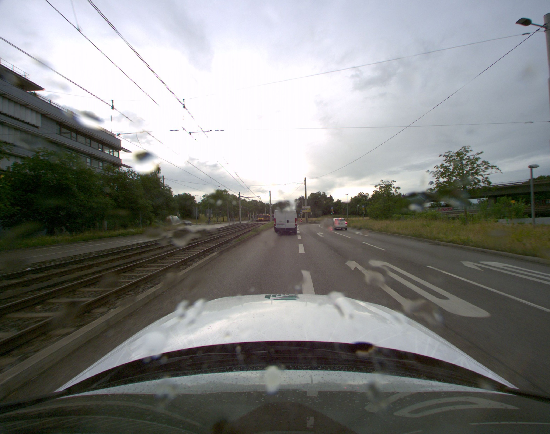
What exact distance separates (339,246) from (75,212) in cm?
2660

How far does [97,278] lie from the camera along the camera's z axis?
5689mm

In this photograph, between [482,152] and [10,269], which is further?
[482,152]

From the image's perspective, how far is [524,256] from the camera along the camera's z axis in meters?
6.91

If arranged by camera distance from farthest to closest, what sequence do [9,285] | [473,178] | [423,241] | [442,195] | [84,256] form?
[442,195] > [473,178] > [423,241] > [84,256] > [9,285]

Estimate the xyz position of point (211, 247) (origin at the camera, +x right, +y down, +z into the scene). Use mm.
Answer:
(-3559, 1663, 10945)

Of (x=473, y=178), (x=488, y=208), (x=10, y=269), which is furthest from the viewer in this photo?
(x=488, y=208)

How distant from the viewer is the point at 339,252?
8.88m

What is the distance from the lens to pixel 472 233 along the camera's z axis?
11046 mm

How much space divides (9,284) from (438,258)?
1267cm

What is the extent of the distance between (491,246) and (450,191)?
8.37 m

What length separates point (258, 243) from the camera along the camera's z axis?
12187mm

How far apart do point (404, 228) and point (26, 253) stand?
87.9 feet

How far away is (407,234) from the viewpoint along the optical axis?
48.7 ft

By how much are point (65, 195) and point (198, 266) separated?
81.1ft

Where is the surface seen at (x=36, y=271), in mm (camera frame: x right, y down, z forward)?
(-8311, 1885, 7065)

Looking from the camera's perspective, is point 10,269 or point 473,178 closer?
point 10,269

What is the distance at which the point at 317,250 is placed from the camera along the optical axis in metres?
9.46

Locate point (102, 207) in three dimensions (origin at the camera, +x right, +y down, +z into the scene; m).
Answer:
(-19.98, -0.86, 23.32)

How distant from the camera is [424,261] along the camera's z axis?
691 centimetres

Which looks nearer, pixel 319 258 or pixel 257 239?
pixel 319 258

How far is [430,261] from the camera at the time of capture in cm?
685

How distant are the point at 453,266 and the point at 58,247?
23.9 metres
